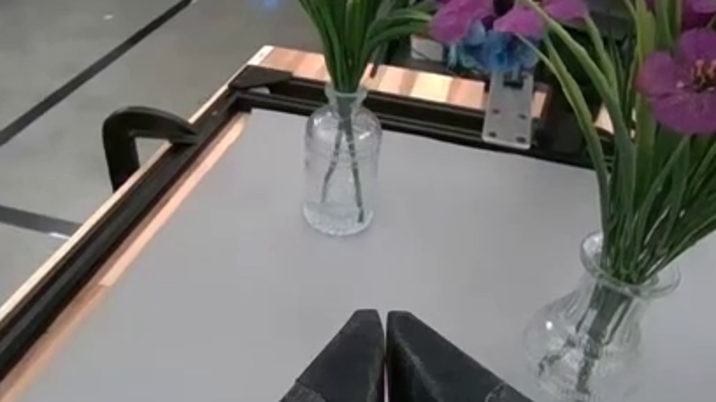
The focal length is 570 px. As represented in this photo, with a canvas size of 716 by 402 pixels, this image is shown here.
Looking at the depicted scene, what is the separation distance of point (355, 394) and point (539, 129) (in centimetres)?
60.6

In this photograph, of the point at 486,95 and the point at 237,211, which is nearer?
the point at 237,211

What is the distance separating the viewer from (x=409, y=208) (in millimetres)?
541

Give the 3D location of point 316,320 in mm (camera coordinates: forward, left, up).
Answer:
(424, 31, -91)

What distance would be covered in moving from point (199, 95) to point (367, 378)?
104.73 inches

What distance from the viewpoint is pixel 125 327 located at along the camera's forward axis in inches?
15.87

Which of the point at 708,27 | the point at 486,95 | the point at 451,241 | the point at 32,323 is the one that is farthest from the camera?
the point at 486,95

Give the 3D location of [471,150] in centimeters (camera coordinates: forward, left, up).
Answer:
(62.6, -12.1, 5.4)

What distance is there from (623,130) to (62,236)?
6.111 ft

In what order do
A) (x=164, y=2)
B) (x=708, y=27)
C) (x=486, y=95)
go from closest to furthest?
(x=708, y=27), (x=486, y=95), (x=164, y=2)

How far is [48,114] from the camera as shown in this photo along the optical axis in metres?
2.37

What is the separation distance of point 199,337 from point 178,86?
242.9 centimetres

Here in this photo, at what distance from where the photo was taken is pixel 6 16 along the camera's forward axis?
317.7 cm

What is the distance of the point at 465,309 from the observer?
44.4 cm

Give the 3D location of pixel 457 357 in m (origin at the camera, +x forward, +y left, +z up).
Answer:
(0.084, -0.015, -0.023)

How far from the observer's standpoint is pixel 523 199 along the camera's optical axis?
1.847 feet

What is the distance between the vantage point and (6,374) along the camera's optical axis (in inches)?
14.22

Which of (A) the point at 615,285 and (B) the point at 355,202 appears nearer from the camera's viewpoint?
(A) the point at 615,285

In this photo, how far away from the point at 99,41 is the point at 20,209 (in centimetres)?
144.2

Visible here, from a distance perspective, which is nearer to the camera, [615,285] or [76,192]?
[615,285]

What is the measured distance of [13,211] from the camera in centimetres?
184.9

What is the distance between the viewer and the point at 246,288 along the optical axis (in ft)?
1.46

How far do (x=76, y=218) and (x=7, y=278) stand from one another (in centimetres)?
30.9
